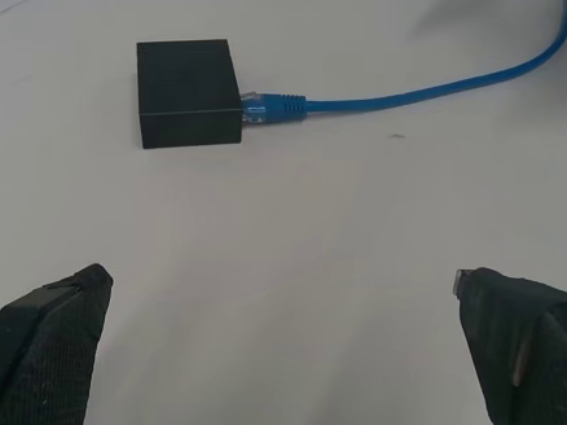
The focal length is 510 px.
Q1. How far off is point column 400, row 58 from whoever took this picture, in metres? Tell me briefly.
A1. From the lens, point column 400, row 58 is about 0.282 m away.

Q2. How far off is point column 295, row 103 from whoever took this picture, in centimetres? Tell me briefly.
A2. From the viewpoint of this photo, point column 295, row 103 is 23.7 cm away.

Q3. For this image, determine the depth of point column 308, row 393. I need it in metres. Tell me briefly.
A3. Measured from the camera, point column 308, row 393 is 0.153 m away.

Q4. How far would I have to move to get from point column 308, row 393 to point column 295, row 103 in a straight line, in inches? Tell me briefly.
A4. As the crow flies, point column 308, row 393 to point column 295, row 103 is 5.3 in.

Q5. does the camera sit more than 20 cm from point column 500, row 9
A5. yes

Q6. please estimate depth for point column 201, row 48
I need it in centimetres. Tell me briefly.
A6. The camera is separated from point column 201, row 48 by 24.4 cm.

